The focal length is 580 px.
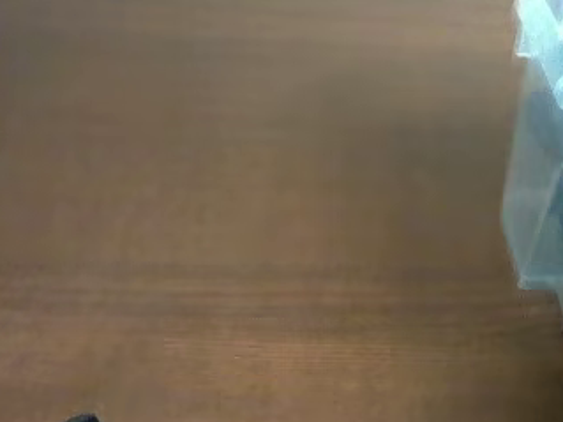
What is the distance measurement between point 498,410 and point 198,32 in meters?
0.381

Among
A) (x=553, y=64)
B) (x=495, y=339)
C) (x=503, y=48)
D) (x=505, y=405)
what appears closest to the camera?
(x=553, y=64)

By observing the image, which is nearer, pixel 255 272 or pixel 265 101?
pixel 255 272

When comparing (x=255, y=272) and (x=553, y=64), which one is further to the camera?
(x=255, y=272)

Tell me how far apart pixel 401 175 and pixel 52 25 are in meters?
0.323

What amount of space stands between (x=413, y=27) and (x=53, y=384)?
0.385 m

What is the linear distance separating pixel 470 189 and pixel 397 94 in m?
0.108

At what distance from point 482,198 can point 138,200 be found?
0.693 ft

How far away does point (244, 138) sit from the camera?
40.2 cm

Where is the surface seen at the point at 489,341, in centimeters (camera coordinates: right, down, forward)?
(10.7, 6.7, 27.8)

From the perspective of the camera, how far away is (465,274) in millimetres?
309

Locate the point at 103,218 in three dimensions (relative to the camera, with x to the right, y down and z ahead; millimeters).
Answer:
(-101, 5, 359)

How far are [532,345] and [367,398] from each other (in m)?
0.090

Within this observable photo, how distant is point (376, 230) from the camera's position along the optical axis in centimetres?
33.6

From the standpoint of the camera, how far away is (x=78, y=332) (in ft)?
0.999

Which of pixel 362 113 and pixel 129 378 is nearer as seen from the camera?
pixel 129 378

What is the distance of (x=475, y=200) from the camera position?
34.8 cm

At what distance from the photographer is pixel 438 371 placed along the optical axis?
10.62 inches

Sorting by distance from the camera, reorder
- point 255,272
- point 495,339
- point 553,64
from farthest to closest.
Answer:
point 255,272
point 495,339
point 553,64

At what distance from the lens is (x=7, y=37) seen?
0.502m

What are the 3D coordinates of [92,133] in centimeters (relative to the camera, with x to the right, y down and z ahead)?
(-12.2, -5.1, 41.4)

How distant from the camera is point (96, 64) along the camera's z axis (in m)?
0.472

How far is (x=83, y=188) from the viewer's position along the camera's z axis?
378 millimetres
